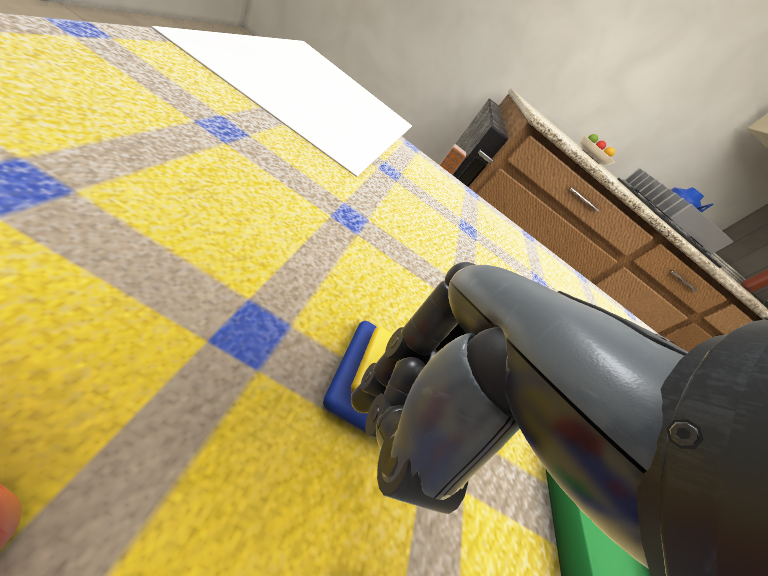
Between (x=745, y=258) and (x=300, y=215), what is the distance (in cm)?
342.3

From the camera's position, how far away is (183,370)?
0.165 m

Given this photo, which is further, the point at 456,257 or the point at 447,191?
the point at 447,191

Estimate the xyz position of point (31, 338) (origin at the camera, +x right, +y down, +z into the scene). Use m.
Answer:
(-0.164, 0.023, 0.141)

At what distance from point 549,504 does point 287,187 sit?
0.369m

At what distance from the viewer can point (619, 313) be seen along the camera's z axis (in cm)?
67.7

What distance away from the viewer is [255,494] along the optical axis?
149 millimetres

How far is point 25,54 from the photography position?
9.54 inches

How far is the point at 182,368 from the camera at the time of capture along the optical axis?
0.544 ft

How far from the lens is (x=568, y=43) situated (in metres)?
2.254

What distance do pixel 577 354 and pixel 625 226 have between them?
5.754ft

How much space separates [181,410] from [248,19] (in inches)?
144.90

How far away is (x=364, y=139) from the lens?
1.657 ft

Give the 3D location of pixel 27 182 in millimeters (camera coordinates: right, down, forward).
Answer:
(-214, -63, 183)

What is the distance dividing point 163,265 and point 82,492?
0.123 meters

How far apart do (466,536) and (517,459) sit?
0.284 feet

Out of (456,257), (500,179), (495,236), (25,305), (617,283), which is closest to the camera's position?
(25,305)

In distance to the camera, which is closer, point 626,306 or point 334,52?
point 626,306

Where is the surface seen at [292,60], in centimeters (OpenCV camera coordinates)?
(-16.8, -41.7, 55.8)

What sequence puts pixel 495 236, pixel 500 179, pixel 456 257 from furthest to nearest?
pixel 500 179, pixel 495 236, pixel 456 257

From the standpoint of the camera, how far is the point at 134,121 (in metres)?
0.260

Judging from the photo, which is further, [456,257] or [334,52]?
[334,52]

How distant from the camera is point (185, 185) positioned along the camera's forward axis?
0.246 meters
